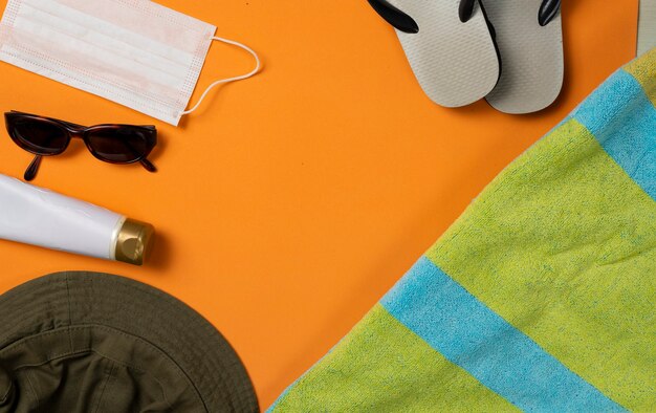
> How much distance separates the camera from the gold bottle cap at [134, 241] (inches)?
35.7 inches
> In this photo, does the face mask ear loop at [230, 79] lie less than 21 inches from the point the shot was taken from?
nope
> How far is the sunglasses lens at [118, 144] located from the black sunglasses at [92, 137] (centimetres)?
2.4 centimetres
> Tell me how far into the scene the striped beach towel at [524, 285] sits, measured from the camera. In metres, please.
0.866 metres
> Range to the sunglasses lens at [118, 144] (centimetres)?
91.7 centimetres
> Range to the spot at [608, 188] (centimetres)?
86.5 centimetres
